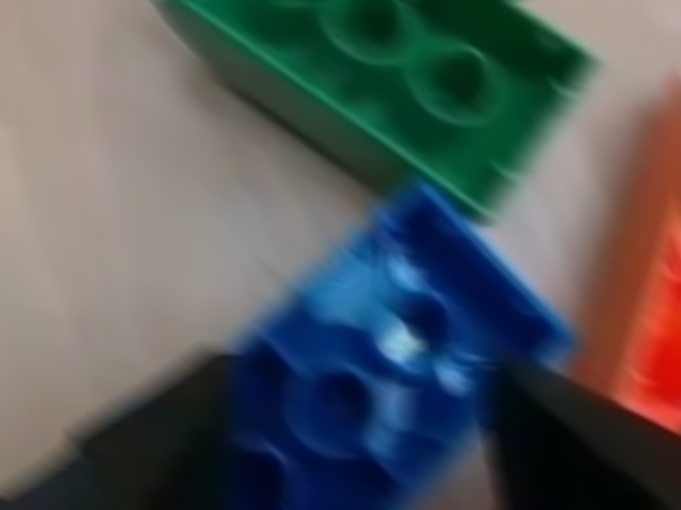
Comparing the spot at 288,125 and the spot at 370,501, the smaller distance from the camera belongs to the spot at 370,501.
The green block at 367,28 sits 12.1 cm from the camera.
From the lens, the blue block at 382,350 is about 11.2 cm away.
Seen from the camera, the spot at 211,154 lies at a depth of 13.9 cm.
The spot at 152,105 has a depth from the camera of 13.9 cm.
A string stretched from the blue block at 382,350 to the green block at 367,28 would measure 4.8 cm.
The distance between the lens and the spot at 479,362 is 11.4 cm.
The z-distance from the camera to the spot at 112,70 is 13.9 cm.
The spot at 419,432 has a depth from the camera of 11.2 cm.
